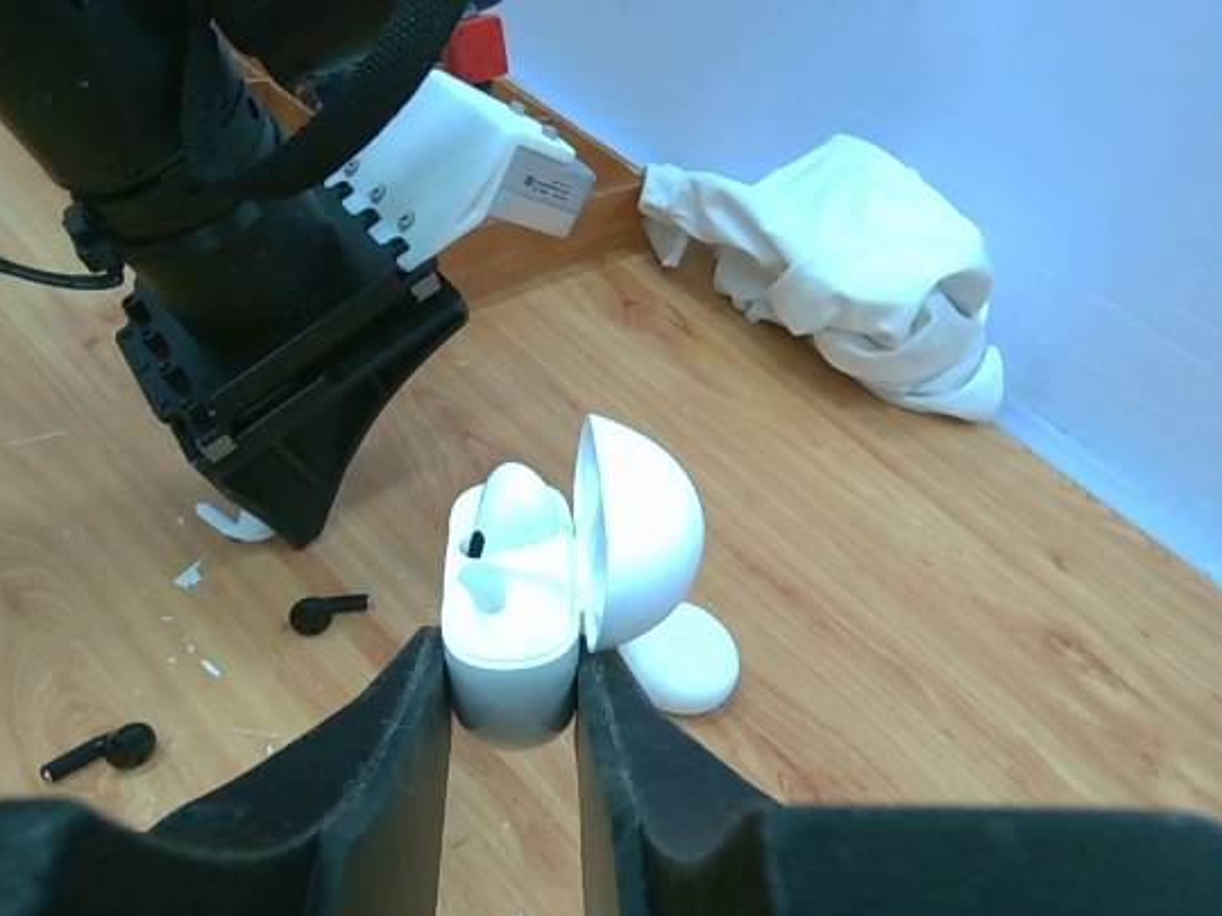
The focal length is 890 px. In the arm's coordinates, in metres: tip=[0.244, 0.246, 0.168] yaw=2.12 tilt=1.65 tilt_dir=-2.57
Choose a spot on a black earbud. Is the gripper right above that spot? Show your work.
Black earbud: pixel (130, 747)
Going straight down, the gripper lands at: (515, 654)
Offset right in the picture ≈ -0.087 m
Offset up in the picture ≈ 0.055 m (measured parallel to the ground, though from here the point appears below the landing spot)
Picture right, in the arm's axes = (cos(yaw), sin(yaw)) = (cos(2.12), sin(2.12)) = (-0.522, 0.853)
Picture up, in the arm's axes = (-sin(yaw), cos(yaw)) = (-0.853, -0.522)
Move = offset right × picture right + offset up × picture up = -0.087 × (-0.522, 0.853) + 0.055 × (-0.853, -0.522) = (-0.002, -0.103) m
Goal = tip + move = (0.244, 0.246) + (-0.002, -0.103) = (0.242, 0.143) m
Distance to move = √((-0.002)² + (-0.103)²) = 0.103 m
Lined up (within 0.02 m)? 0.103 ≥ 0.02, so no
